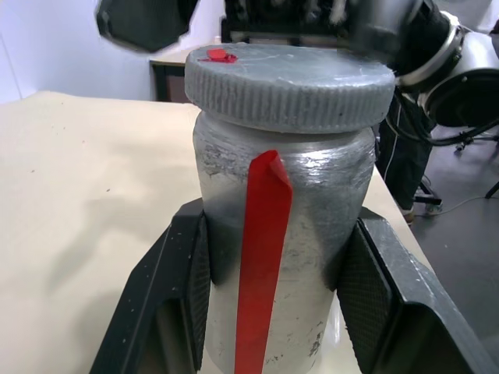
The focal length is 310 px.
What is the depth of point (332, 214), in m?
0.067
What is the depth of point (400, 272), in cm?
6.2
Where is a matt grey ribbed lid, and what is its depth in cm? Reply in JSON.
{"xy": [290, 85], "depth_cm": 5.6}
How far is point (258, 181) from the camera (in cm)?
6.2
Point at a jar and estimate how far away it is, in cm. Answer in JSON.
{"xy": [281, 258], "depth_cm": 7.0}
